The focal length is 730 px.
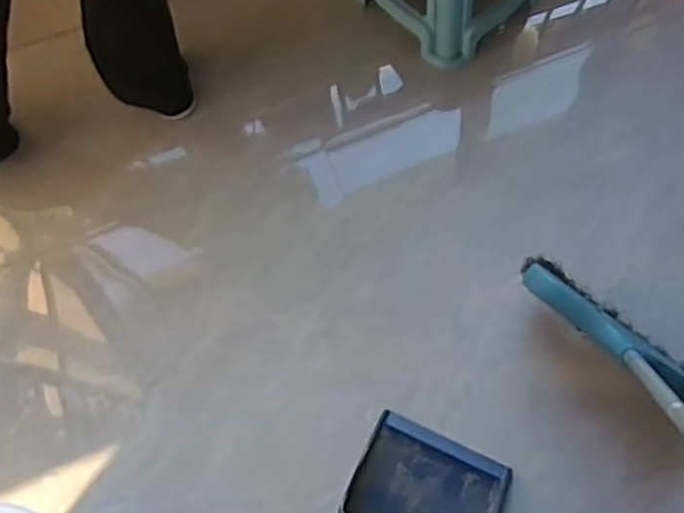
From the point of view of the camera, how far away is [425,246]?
1321 millimetres

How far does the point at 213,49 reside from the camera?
4.783 feet

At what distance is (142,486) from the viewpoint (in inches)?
51.08

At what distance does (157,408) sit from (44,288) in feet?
3.95

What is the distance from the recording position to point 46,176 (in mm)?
1528

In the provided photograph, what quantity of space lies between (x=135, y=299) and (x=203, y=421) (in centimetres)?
130.3

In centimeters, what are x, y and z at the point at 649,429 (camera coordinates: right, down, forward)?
(50.3, 28.0, 115.9)

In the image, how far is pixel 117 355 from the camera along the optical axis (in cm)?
252.0

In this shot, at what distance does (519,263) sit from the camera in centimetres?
129.5

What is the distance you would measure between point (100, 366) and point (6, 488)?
3.719 ft

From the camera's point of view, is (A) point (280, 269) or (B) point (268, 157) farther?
(B) point (268, 157)

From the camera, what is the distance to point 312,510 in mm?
1260

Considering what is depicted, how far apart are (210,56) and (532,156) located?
671mm

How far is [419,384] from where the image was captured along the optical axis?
1283mm

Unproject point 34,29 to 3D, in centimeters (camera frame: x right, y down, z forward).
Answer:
(-51.8, -39.6, 129.4)

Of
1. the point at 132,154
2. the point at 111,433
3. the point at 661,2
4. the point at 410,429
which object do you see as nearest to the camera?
the point at 410,429

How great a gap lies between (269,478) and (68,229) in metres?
1.38

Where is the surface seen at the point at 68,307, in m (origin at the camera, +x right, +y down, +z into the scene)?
(-0.821, 0.142, 2.407)

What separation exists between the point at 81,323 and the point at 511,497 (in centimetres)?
164.5

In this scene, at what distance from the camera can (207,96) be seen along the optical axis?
4.924 ft

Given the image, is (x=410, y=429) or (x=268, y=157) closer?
(x=410, y=429)

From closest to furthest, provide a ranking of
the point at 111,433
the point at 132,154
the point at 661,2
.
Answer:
the point at 111,433
the point at 132,154
the point at 661,2

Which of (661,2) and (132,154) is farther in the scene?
(661,2)
